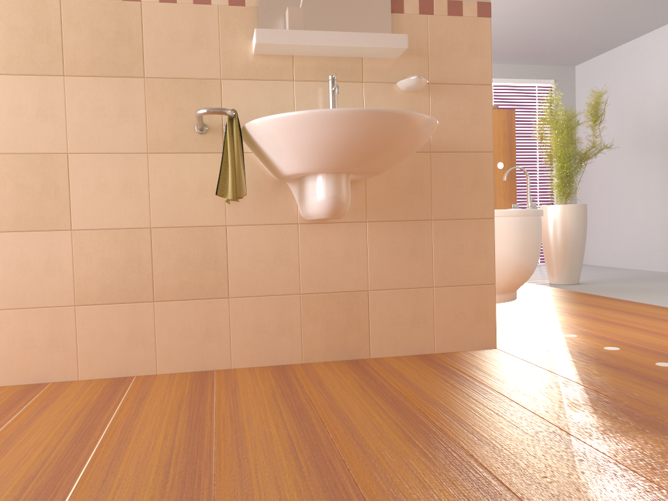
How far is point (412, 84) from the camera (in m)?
2.196
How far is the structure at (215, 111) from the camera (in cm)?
195.1
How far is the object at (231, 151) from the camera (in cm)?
196.4
